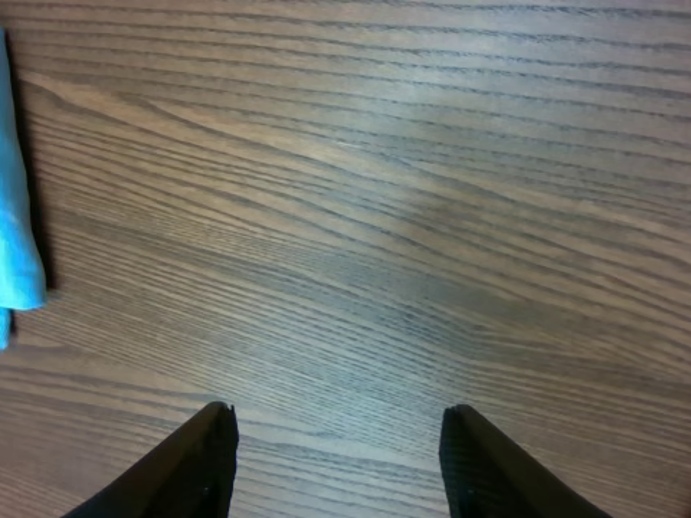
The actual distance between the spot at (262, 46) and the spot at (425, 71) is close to 80 mm.
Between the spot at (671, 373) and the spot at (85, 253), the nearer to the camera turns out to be the spot at (671, 373).
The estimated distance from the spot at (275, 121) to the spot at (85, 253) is 144 mm.
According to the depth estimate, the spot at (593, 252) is 221 mm from the camera.
